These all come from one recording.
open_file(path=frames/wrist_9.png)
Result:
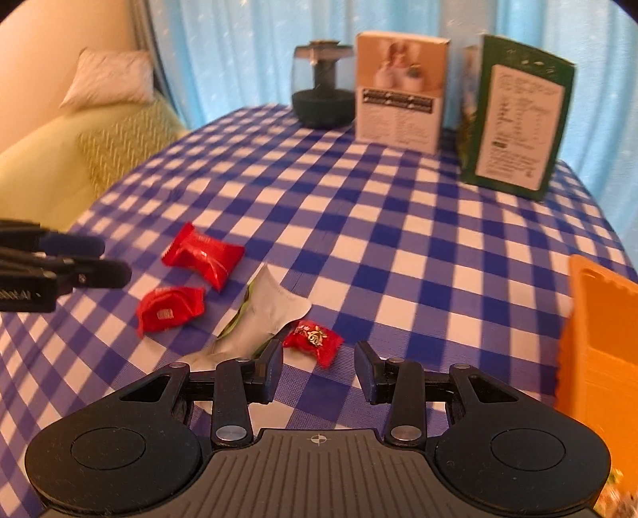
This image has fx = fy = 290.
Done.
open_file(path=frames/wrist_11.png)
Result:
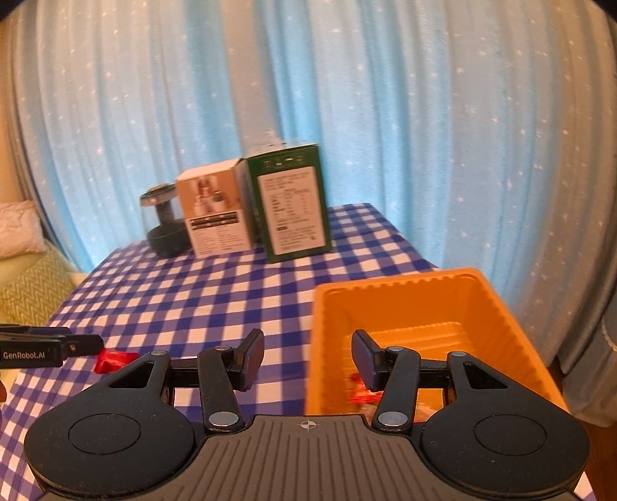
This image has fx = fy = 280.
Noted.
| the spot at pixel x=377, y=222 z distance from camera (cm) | 65.4 |
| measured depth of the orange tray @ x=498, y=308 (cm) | 26.4 |
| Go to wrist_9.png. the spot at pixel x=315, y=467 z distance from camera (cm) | 4.8 |
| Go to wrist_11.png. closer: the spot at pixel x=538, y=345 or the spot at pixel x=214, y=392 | spot at pixel x=214, y=392 |
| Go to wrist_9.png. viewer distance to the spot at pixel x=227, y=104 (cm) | 103.4 |
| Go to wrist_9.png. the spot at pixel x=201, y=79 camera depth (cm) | 100.2 |
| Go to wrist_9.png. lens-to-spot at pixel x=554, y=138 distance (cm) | 25.5 |
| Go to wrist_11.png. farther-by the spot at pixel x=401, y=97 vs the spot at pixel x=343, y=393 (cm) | 39.5 |
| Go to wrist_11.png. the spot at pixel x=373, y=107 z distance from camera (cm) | 65.3 |
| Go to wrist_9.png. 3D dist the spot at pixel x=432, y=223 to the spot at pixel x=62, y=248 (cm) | 34.0 |
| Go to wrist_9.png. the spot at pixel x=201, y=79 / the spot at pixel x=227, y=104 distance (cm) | 19.3 |
